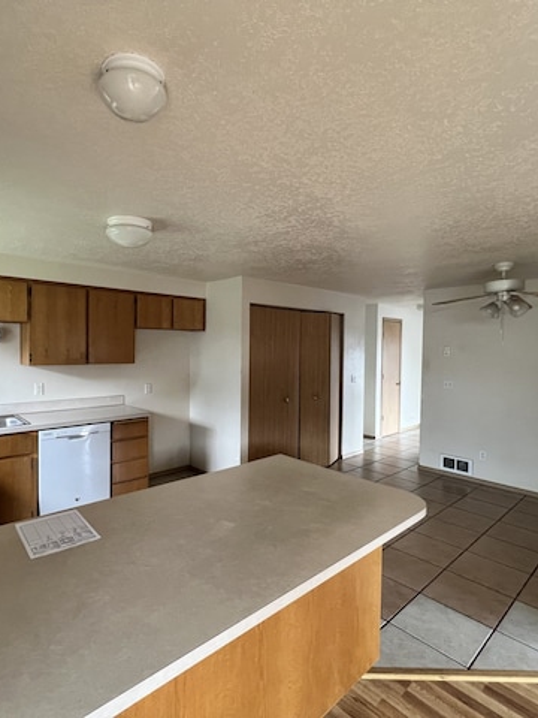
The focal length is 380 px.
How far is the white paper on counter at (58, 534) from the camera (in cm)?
117.8
